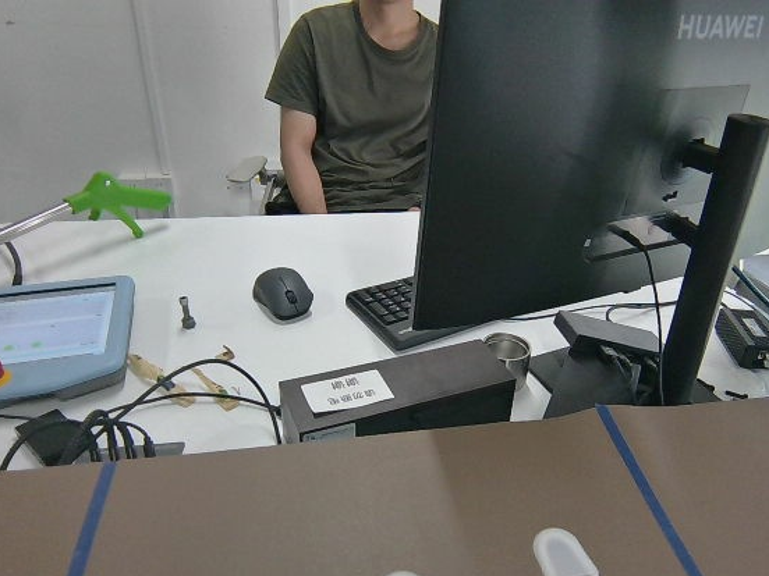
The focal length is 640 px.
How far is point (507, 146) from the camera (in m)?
0.518
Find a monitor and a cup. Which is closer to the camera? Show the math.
Monitor: pixel (570, 103), depth: about 52.0 cm
Cup: pixel (511, 348), depth: about 74.9 cm
Comparison: 52.0 < 74.9
Answer: monitor
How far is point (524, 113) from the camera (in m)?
0.506
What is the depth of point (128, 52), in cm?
198.8
